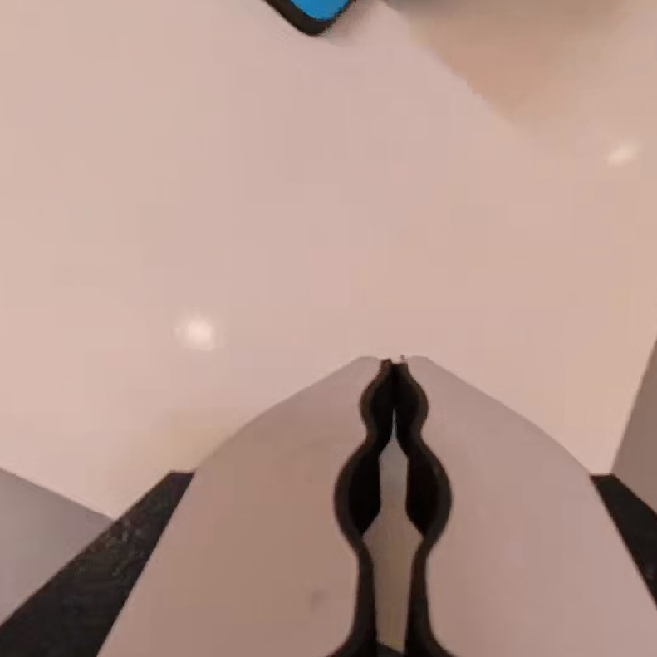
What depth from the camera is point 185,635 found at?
0.070 m

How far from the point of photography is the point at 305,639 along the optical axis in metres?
0.068

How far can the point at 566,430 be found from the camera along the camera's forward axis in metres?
0.160

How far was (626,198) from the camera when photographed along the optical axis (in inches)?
7.24

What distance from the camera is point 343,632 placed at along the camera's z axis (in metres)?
0.068

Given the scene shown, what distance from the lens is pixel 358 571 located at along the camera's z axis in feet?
0.249

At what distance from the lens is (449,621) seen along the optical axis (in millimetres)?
68
